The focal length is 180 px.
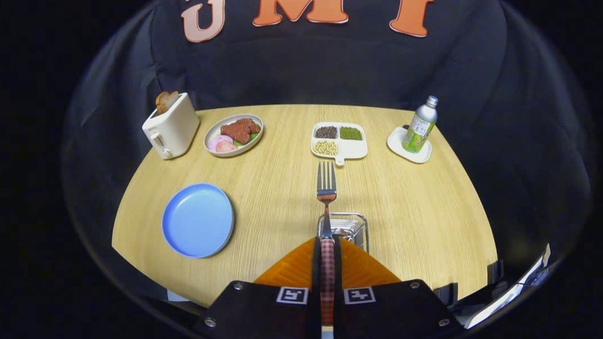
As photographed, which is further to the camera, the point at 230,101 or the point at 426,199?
the point at 230,101

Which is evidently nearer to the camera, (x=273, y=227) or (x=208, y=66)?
(x=273, y=227)

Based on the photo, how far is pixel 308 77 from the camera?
2.091ft

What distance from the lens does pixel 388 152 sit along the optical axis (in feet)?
1.529

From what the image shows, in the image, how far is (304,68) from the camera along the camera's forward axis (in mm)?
607

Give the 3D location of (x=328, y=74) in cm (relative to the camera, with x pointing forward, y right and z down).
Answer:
(61.1, 9.0, -41.6)

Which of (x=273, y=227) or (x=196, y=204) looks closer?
(x=273, y=227)

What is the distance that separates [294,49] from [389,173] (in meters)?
0.595

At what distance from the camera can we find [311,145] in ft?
1.602

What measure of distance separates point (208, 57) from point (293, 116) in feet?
1.790

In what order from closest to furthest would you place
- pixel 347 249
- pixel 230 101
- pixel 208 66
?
pixel 347 249, pixel 208 66, pixel 230 101

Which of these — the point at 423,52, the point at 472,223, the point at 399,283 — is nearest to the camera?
the point at 399,283

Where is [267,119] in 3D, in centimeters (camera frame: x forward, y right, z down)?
(63.4, -12.6, -20.4)

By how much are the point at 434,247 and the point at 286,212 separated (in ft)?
1.068

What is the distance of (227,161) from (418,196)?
1.680 feet

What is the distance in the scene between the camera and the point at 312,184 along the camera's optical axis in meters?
0.420

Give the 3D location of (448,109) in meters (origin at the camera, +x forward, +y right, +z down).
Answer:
(0.587, 0.646, -0.311)

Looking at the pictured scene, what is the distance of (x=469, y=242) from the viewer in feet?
0.807

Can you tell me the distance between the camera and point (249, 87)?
721mm

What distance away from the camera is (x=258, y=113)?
2.218 feet

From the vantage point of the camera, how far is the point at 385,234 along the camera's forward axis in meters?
0.313

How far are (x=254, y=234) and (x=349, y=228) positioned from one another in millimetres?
189

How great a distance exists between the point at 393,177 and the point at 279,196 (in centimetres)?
27.5
